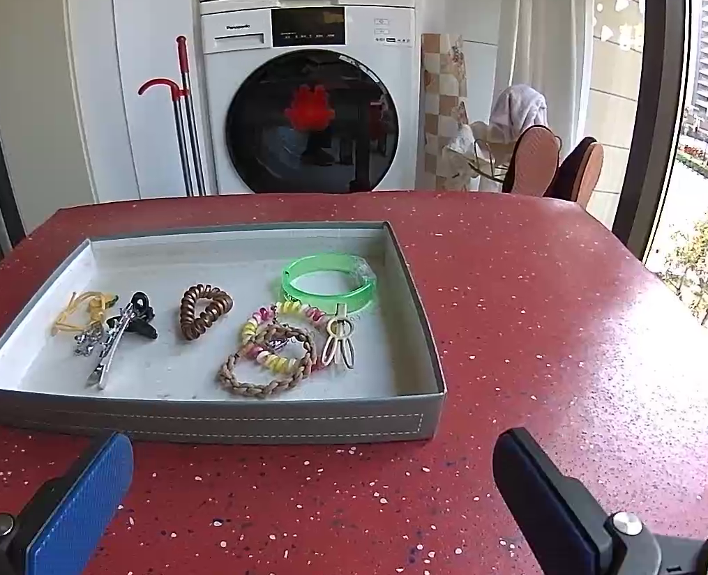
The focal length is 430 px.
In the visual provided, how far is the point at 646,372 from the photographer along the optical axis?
0.270m

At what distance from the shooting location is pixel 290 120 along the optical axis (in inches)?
45.30

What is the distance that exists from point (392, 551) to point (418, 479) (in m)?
0.043

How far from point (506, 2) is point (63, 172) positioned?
50.96 inches

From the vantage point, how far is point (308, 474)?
0.672 ft

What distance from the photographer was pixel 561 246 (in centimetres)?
43.7

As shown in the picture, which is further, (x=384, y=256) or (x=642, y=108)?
(x=642, y=108)

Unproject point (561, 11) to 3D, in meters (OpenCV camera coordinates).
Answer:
(0.543, -0.701, 0.830)

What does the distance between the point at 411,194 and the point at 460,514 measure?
427 mm

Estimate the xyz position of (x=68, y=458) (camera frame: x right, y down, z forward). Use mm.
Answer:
(-164, 99, 194)

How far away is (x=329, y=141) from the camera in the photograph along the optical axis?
1.193 m

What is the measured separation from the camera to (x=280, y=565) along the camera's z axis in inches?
6.33

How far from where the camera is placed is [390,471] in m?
0.208

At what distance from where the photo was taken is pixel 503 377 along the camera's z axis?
26.9 centimetres

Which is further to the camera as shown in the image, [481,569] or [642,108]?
[642,108]

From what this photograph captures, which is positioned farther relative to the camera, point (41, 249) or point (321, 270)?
point (41, 249)

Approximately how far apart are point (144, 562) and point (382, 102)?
1.211 meters
